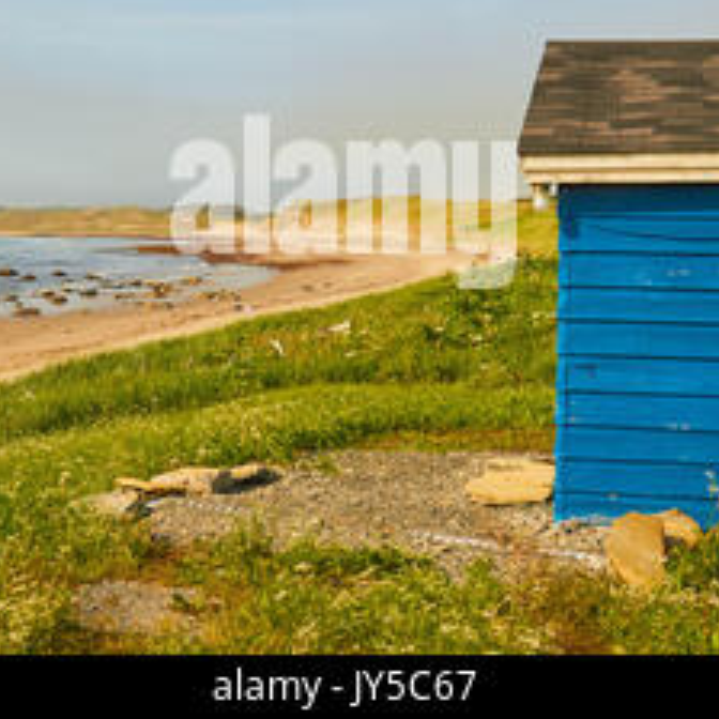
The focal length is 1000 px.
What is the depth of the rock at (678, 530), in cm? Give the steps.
Opposite edges: (663, 529), (702, 529)
True size ≈ 28.5 cm
Apparent size = 702 - 663 = 39 px
Depth = focal length × true size / apparent size = 1000 × 28.5 / 39 = 730.8 cm
